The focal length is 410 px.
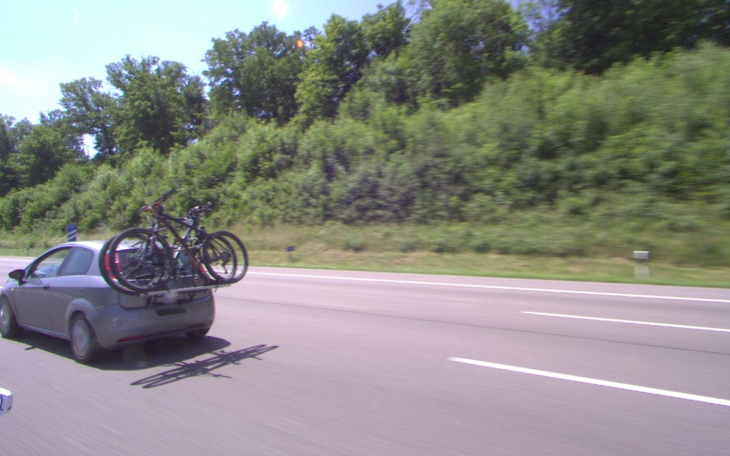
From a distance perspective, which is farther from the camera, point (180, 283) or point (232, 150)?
point (232, 150)

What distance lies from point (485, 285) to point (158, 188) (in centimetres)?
3713

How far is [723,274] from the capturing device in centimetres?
1365

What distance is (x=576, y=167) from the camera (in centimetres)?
2004

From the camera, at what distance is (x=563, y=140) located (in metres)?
21.8

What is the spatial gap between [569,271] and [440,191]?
340 inches

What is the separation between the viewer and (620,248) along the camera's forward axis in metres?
16.0

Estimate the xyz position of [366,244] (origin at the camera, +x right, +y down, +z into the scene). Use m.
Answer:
(0.09, 0.90, 22.62)

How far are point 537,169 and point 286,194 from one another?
669 inches

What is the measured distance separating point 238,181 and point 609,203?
28.2 metres

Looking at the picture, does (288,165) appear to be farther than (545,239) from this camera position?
Yes

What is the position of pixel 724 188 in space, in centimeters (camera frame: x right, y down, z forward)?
(1474, -157, 1646)

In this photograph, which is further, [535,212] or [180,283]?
[535,212]

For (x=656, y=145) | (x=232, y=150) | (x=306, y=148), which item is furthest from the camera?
(x=232, y=150)

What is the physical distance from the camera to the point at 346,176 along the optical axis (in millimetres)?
27555

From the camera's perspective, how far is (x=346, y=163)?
29183 millimetres

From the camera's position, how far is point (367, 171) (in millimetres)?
26871

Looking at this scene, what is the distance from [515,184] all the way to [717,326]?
48.7 feet

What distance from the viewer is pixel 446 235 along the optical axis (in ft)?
67.0

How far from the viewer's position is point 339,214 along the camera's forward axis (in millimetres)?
26104

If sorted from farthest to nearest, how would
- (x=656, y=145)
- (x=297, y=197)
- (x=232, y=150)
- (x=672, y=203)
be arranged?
1. (x=232, y=150)
2. (x=297, y=197)
3. (x=656, y=145)
4. (x=672, y=203)

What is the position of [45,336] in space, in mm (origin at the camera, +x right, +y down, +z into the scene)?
(-4335, 1419, 5697)

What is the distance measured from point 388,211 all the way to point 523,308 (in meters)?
15.7
